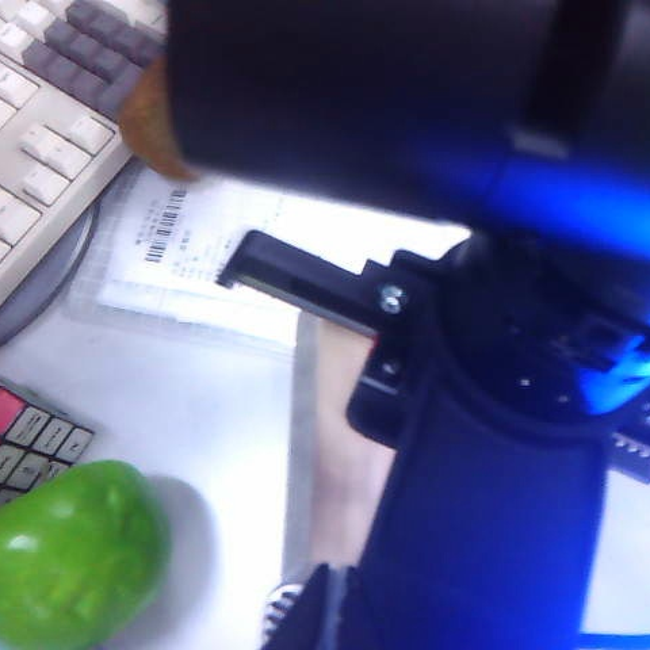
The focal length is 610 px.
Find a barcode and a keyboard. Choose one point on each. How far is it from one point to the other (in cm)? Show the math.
Barcode: at (169, 215), depth ≈ 36.3 cm
Keyboard: at (46, 71), depth ≈ 36.2 cm
Offset across the image ≈ 11.2 cm
Depth offset = 36.3 − 36.2 = 0.1 cm
Total distance = √(offset across the image² + depth offset²) = √(11.2² + 0.1²) = 11.2 cm
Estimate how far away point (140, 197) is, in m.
0.371
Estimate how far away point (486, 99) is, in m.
0.075
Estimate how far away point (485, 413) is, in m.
0.148
